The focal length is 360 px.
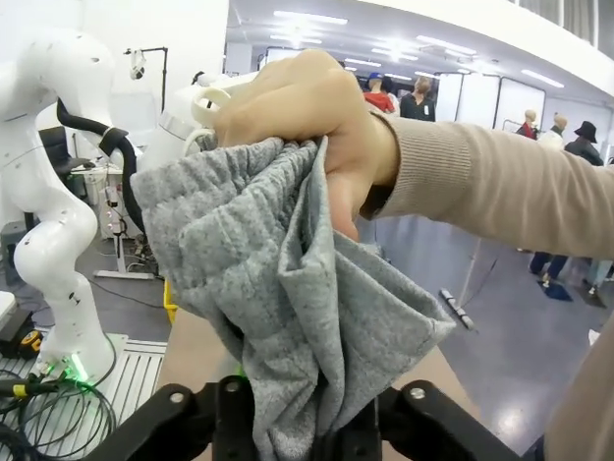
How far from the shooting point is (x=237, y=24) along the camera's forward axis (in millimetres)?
5013

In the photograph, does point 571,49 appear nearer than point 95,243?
No

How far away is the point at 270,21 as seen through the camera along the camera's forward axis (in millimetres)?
4797

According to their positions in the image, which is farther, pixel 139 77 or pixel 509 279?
pixel 509 279

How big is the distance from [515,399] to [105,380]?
1985 mm

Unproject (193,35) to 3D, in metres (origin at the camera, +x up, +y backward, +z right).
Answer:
(2.072, -3.277, -1.199)

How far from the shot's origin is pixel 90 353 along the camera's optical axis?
2.214 feet

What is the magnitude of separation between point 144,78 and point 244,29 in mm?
3988

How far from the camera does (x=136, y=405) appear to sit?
65.8cm

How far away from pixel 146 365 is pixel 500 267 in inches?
130.40

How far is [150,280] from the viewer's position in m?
2.376

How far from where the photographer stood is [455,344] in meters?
2.068

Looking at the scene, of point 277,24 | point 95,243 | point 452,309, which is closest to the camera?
point 452,309

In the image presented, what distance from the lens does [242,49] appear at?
6.247 m

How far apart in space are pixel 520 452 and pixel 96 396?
179.4cm

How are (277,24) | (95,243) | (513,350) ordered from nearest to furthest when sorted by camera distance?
(513,350) < (95,243) < (277,24)

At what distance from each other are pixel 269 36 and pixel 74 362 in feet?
21.109

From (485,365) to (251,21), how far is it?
5.404m

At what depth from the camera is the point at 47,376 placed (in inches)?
23.63

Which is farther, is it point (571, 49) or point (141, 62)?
point (571, 49)

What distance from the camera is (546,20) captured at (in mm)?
3318

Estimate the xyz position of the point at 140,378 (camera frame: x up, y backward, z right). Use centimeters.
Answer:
(-34.8, -73.3, -39.4)

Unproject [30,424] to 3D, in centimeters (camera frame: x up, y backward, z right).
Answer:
(-41.0, -51.6, -59.7)
